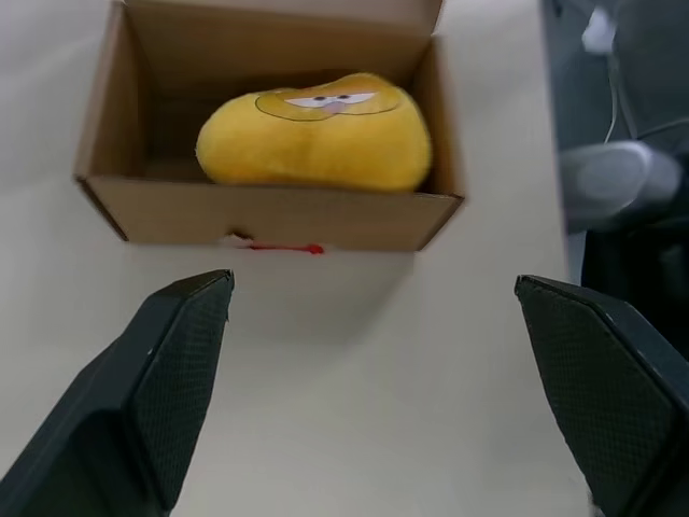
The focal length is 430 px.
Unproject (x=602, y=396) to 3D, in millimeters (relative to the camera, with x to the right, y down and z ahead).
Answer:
(44, 23, 71)

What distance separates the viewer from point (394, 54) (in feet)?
0.747

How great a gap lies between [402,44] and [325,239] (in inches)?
4.35

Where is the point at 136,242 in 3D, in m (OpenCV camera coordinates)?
(-0.108, -0.009, 0.220)

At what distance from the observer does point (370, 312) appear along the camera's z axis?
222mm

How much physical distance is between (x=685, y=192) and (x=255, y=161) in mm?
410

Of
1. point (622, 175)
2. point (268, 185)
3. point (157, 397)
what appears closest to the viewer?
point (157, 397)

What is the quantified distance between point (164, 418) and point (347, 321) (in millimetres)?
157

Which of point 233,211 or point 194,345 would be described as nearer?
point 194,345

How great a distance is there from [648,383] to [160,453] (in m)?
0.073

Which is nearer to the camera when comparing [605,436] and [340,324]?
[605,436]

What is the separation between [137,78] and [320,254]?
0.132 metres

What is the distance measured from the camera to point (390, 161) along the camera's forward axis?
192 mm

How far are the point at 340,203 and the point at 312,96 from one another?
0.188ft

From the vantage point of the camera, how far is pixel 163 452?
65mm

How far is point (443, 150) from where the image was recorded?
0.682 ft

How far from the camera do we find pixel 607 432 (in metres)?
0.070

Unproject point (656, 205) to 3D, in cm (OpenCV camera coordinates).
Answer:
(29.7, -5.2, 39.9)

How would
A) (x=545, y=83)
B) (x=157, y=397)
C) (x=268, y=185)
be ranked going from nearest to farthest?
1. (x=157, y=397)
2. (x=268, y=185)
3. (x=545, y=83)

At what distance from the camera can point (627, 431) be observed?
6.5cm

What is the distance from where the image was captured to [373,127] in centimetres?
19.2

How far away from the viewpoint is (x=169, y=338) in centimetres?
6.7

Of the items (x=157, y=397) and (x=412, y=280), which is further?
(x=412, y=280)
